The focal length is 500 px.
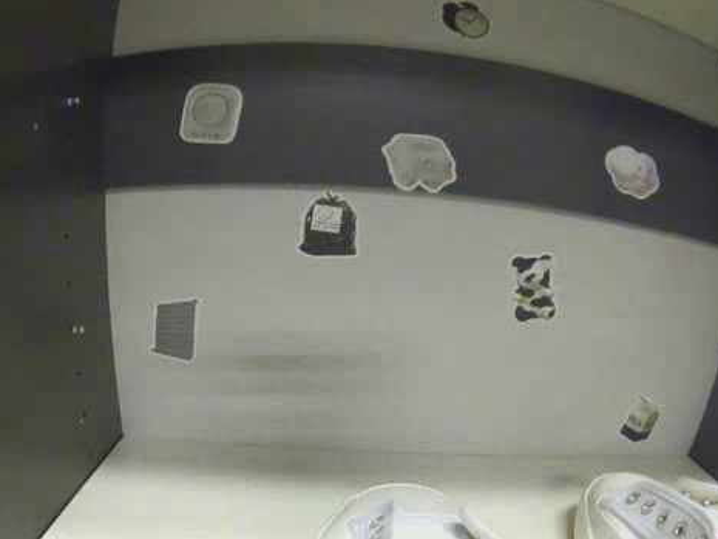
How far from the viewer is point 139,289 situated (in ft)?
1.061

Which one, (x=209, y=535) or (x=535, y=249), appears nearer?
(x=209, y=535)

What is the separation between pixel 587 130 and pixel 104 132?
33.6cm

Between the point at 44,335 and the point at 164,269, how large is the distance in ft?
0.356

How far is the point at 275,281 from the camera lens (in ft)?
1.082

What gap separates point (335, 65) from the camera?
30.7 centimetres

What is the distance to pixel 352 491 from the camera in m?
0.295

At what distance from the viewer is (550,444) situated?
1.213ft

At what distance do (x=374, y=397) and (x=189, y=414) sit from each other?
142 mm

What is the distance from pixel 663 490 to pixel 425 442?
7.74 inches

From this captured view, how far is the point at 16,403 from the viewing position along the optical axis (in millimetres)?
193

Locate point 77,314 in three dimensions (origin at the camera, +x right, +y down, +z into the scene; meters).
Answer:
(-0.174, 0.025, 0.271)

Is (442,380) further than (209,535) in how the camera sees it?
Yes

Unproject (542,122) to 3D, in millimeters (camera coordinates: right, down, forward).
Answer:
(132, -124, 323)

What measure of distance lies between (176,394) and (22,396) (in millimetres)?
147

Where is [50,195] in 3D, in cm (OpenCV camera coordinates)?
(-16.5, -5.7, 23.4)

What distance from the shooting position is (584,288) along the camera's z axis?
1.134ft

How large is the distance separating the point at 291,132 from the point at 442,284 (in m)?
0.153

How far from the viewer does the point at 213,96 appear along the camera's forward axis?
11.98 inches

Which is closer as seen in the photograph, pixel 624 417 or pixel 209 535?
pixel 209 535

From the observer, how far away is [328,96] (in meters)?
0.310
